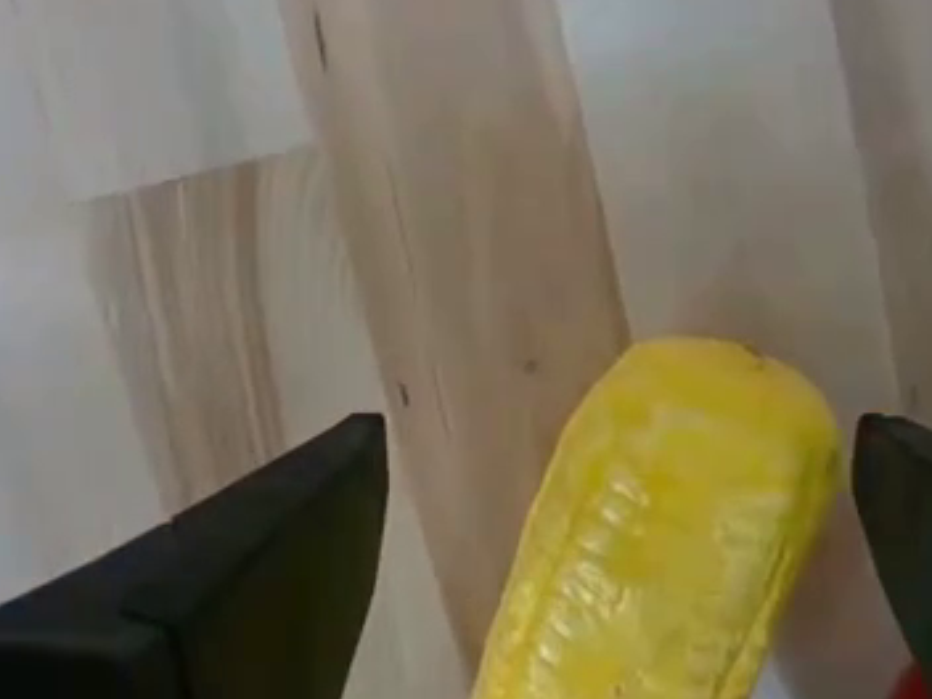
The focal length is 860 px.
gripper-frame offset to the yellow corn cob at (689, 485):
right by 0.009 m, down by 0.007 m, forward by 0.002 m
